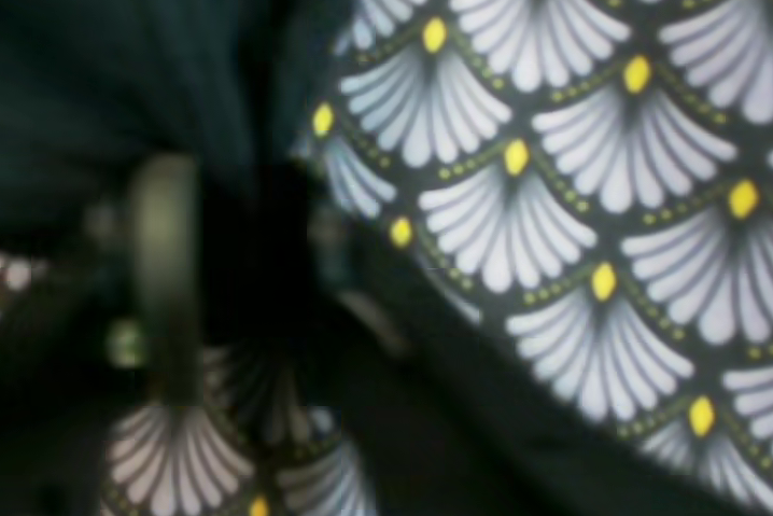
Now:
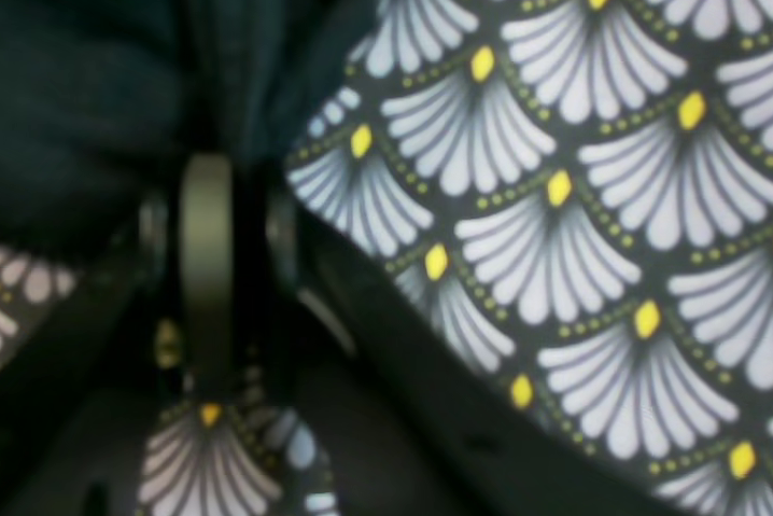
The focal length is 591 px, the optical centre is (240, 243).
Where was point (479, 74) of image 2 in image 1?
[432, 46]
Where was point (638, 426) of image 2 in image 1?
[606, 388]
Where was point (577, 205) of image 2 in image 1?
[533, 172]
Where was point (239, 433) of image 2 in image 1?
[211, 414]
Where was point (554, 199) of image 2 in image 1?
[512, 168]
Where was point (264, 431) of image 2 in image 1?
[234, 410]
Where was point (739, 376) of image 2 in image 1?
[691, 332]
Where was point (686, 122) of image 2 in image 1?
[632, 85]
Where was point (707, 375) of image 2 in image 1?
[662, 333]
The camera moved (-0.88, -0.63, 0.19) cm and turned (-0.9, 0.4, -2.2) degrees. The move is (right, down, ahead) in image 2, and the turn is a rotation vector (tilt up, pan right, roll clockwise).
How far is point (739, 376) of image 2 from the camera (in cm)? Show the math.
Match in image 1: (691, 332)
Lens distortion: small
Without the rotation = (691, 332) rotated by (0.9, -0.4, 2.2) degrees = (680, 339)
Disparity in x = 680 - 739 = -59 px
Pixels from centre = 680 - 240 = 440 px
Depth = (focal length * move right - pixels from centre * move ahead) / disparity = (591 * (-0.88) - 440 * 0.19) / (-59) = (-520.08 - 83.6) / (-59) = -603.68 / (-59) = 10.2 cm
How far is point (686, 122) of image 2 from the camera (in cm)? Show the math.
Match in image 1: (632, 85)
Lens distortion: small
Without the rotation = (632, 85) rotated by (0.9, -0.4, 2.2) degrees = (634, 91)
Disparity in x = 634 - 686 = -52 px
Pixels from centre = 634 - 240 = 394 px
Depth = (focal length * move right - pixels from centre * move ahead) / disparity = (591 * (-0.88) - 394 * 0.19) / (-52) = (-520.08 - 74.86) / (-52) = -594.94 / (-52) = 11.4 cm
